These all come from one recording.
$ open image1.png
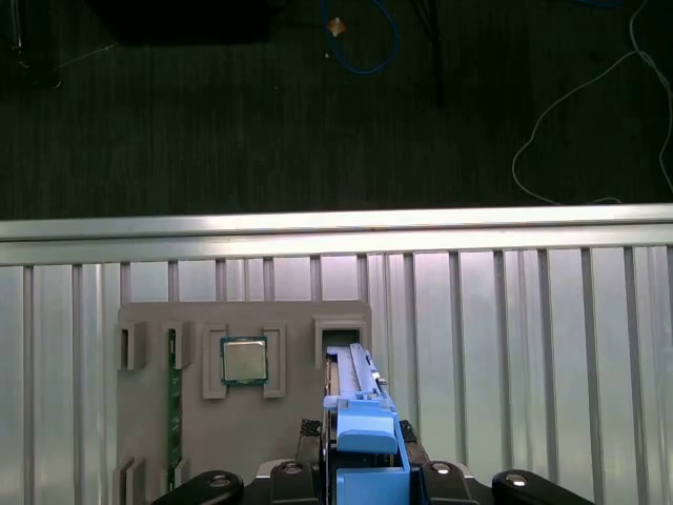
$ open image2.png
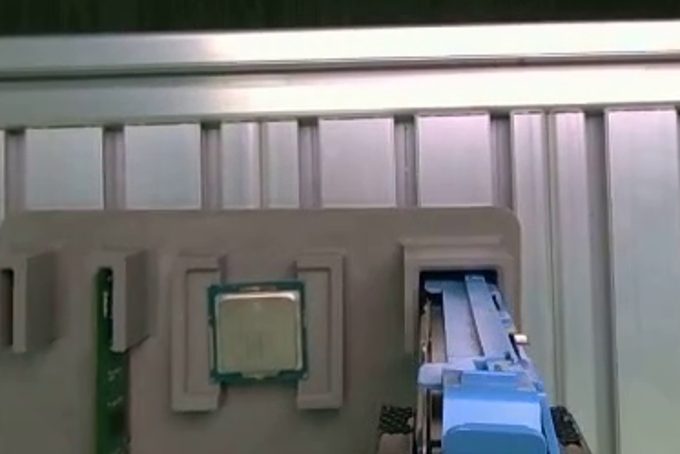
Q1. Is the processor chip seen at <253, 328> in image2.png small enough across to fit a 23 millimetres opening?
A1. No.

